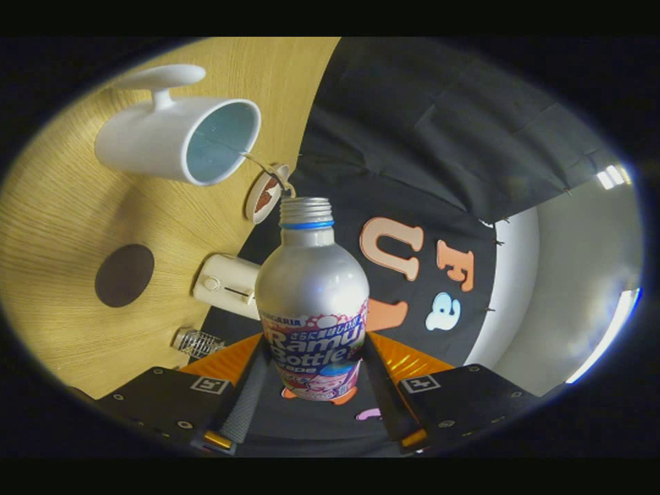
<question>i need the depth for the point at (398, 186)</question>
<answer>The distance from the camera to the point at (398, 186) is 0.898 meters.</answer>
<question>Depth estimate for the point at (323, 185), please.</question>
<answer>From the lens, the point at (323, 185) is about 0.848 meters away.</answer>
<question>What is the distance between the camera and the point at (170, 140)?</question>
<answer>From the viewpoint of this photo, the point at (170, 140) is 0.076 meters away.</answer>
<question>Is the knob at (212, 283) or is the point at (326, 279) the farther one from the camera?</question>
<answer>Of the knob at (212, 283) and the point at (326, 279), the one with the larger depth is the knob at (212, 283).</answer>
<question>How far off is the point at (423, 327) from whoever took this picture?</question>
<answer>The point at (423, 327) lies at roughly 0.827 meters from the camera.</answer>
<question>What's the length of the vector from the knob at (212, 283) to the point at (323, 185)?</question>
<answer>Going straight from the knob at (212, 283) to the point at (323, 185) covers 0.608 meters.</answer>
<question>the depth at the point at (239, 156)?</question>
<answer>The range from the camera to the point at (239, 156) is 0.148 meters.</answer>
